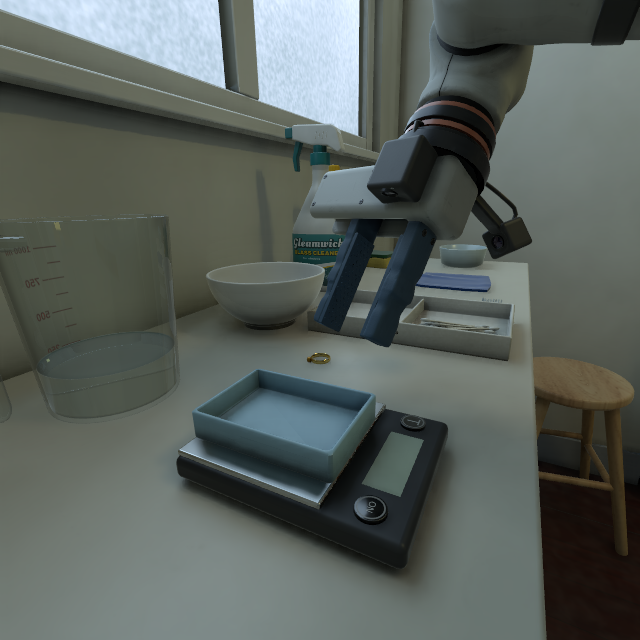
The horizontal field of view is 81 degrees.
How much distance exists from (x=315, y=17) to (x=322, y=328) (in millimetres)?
822

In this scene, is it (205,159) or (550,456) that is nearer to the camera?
(205,159)

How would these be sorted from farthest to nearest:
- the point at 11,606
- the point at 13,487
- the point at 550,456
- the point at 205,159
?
the point at 550,456 > the point at 205,159 > the point at 13,487 > the point at 11,606

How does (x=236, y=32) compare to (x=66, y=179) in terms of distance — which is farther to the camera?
(x=236, y=32)

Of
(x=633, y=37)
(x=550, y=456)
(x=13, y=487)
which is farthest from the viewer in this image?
(x=550, y=456)

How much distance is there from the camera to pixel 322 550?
174 millimetres

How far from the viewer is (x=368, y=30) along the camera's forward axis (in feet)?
3.500

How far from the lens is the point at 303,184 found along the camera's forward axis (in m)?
0.809

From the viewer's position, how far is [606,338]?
47.76 inches

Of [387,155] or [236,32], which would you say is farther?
[236,32]

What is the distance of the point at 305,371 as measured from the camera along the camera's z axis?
35.5 centimetres

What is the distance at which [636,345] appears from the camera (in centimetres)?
118.2

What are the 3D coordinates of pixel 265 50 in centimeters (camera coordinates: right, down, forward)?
(-10.6, -52.2, 72.7)

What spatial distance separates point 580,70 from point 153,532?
1.448 meters

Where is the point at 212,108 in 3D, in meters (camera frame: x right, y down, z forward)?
(-0.148, -0.291, 0.516)

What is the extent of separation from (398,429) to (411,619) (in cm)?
10.3

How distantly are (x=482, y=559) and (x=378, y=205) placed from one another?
0.700 feet

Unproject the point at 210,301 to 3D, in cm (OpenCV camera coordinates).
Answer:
(-17.6, -3.0, 60.1)

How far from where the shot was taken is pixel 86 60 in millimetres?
417

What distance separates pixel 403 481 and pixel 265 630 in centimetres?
8.7

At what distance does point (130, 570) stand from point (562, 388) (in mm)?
1143

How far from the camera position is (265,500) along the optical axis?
7.33 inches

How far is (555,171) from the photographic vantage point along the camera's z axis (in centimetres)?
115.2
